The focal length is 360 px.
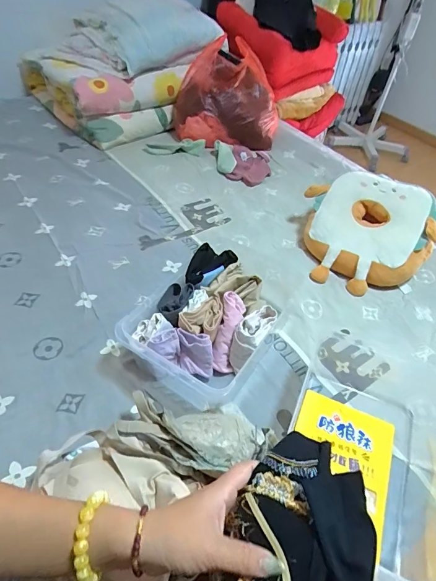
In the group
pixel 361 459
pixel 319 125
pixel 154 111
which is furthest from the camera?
pixel 319 125

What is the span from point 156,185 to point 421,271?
30.05 inches

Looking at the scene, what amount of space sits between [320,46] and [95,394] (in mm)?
1545

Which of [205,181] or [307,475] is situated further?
[205,181]

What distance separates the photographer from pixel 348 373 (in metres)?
0.714

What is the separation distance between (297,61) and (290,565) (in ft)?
5.256

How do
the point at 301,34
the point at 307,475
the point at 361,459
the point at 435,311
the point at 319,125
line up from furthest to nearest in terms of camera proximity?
the point at 319,125
the point at 301,34
the point at 435,311
the point at 361,459
the point at 307,475

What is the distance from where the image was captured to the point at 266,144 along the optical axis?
123.4cm

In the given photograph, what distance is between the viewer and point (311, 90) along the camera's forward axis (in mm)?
1577

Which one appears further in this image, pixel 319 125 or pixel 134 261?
pixel 319 125

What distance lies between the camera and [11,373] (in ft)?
2.218

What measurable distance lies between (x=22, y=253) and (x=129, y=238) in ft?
0.843

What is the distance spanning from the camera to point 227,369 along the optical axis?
2.232ft

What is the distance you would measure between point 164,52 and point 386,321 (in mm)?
1141

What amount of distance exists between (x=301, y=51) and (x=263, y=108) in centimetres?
46.0

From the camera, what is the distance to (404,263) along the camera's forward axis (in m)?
0.805

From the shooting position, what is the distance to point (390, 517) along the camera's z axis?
553 mm

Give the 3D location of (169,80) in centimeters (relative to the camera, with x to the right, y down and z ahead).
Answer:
(-15.4, -66.3, 113.8)

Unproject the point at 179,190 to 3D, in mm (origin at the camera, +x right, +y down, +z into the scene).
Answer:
(-115, -298, 1073)

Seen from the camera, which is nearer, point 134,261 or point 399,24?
point 134,261

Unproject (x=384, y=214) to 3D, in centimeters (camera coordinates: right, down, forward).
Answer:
(40.1, -18.3, 86.8)

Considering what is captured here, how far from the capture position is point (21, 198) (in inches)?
40.75

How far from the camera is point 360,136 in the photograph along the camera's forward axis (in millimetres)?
2199
